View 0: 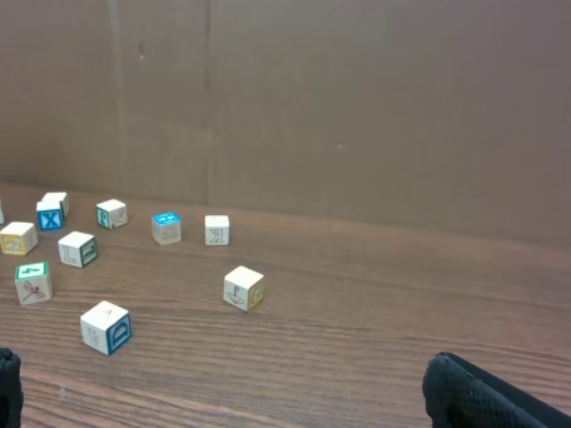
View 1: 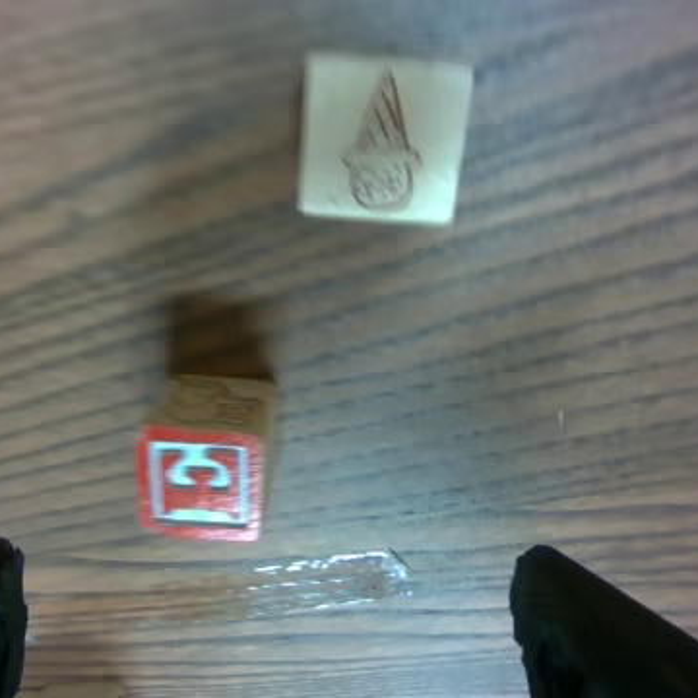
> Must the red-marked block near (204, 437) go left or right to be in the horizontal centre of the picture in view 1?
right
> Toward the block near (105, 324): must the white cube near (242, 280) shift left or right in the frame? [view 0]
left
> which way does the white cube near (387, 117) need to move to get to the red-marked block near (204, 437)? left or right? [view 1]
left
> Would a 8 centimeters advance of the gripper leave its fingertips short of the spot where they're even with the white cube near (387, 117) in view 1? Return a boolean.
false
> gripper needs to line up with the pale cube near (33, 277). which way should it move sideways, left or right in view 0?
left
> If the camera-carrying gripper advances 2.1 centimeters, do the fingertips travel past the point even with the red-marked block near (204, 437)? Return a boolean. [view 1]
false
